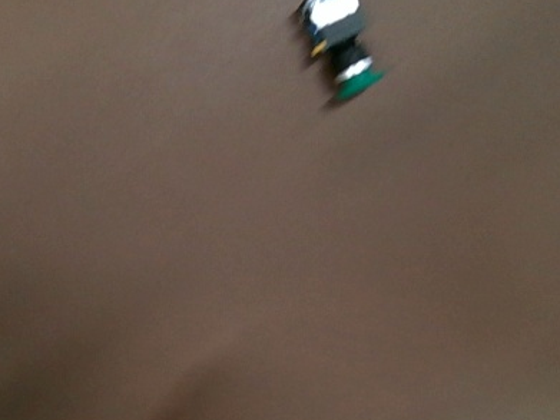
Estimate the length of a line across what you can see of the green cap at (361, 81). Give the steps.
Actual size ≈ 3.8 cm
Edges: (337, 94), (382, 72)
Size in pixels = √((382 − 337)² + (94 − 72)²) = 50 px
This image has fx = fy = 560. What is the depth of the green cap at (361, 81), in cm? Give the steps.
Depth = focal length × actual size / size in pixels = 560 × 3.8 / 50 = 42.6 cm
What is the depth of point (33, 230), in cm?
44.0
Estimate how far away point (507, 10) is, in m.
0.446
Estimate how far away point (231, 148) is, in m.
0.445
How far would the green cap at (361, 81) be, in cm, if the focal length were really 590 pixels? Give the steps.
Depth = focal length × actual size / size in pixels = 590 × 3.8 / 50 = 44.8 cm
